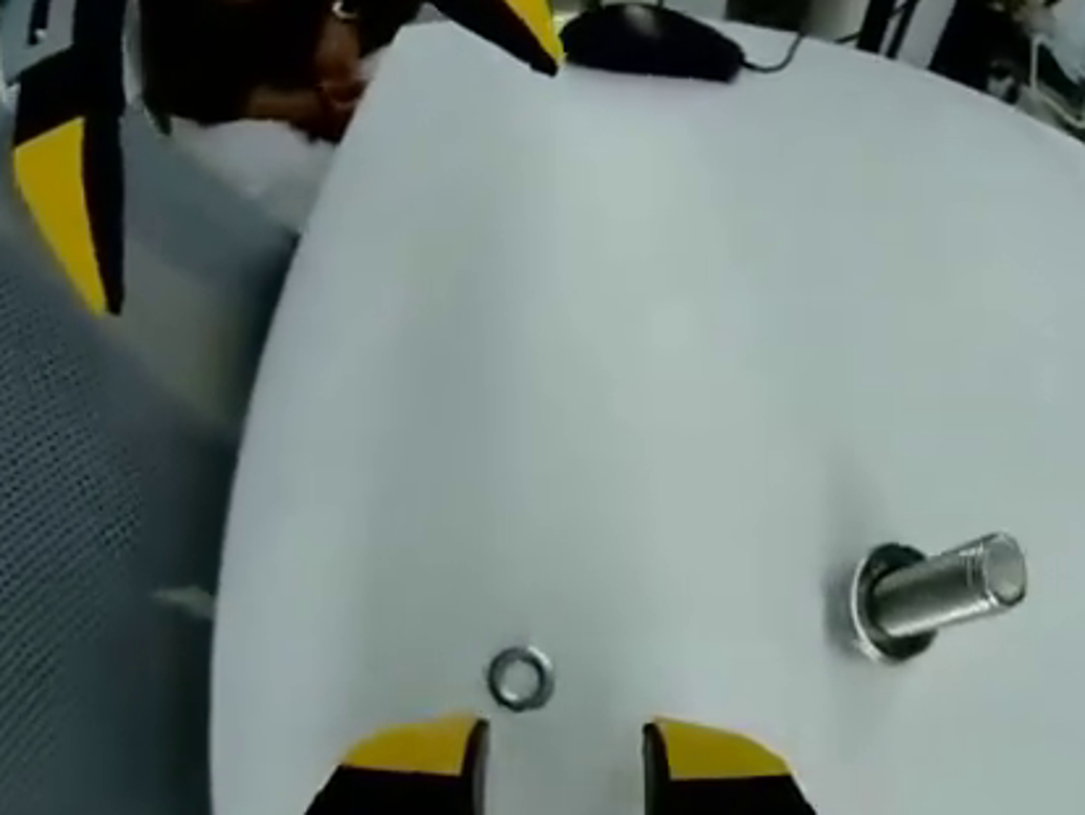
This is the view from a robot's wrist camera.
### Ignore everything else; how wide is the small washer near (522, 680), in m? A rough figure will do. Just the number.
0.02

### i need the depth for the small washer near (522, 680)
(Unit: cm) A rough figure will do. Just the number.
15

